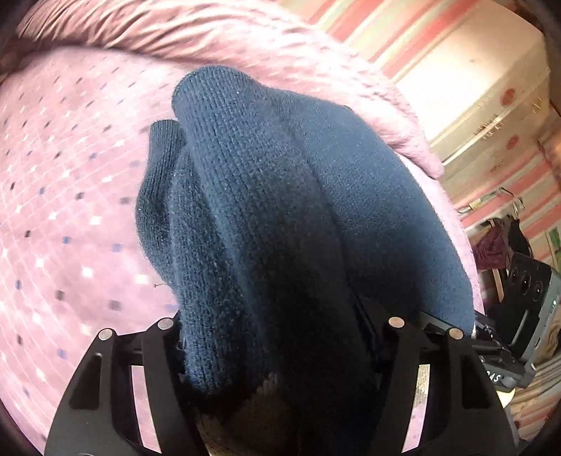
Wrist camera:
Input: How far off is the point at (270, 72) from whoever took this picture?
Output: The estimated depth of the point at (270, 72) from the camera is 375 mm.
Input: Which sits further from the lens, the point at (221, 62) or the point at (397, 139)?
Output: Between the point at (397, 139) and the point at (221, 62), the object deeper in the scene is the point at (397, 139).
Input: The point at (206, 330) and the point at (117, 202): how much farther off is the second one?
Output: The additional distance from the camera to the point at (117, 202), beyond the point at (206, 330), is 114 mm.
Input: Roughly how far is the point at (133, 229) from the point at (270, 72) in the actual scene?
Output: The point at (133, 229) and the point at (270, 72) are 397 mm apart.
Input: What is the distance between the point at (221, 62) and the point at (206, 330), measured point to point?
Output: The segment joining the point at (221, 62) and the point at (206, 330) has a length of 451 mm.
